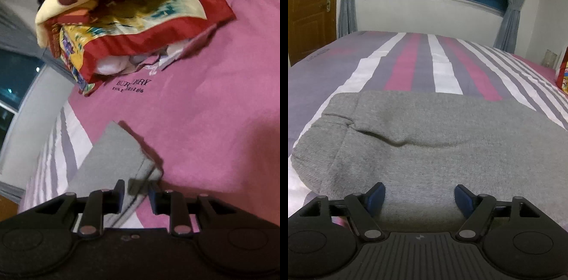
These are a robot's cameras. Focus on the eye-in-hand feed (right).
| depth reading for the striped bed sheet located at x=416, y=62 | 409 mm. |
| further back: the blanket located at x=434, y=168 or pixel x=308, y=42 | Pixel x=308, y=42. |
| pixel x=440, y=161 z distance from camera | 174 mm. |
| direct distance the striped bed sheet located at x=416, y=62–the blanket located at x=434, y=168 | 349 mm. |
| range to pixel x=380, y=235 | 57 mm. |
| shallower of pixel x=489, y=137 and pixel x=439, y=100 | Pixel x=489, y=137. |
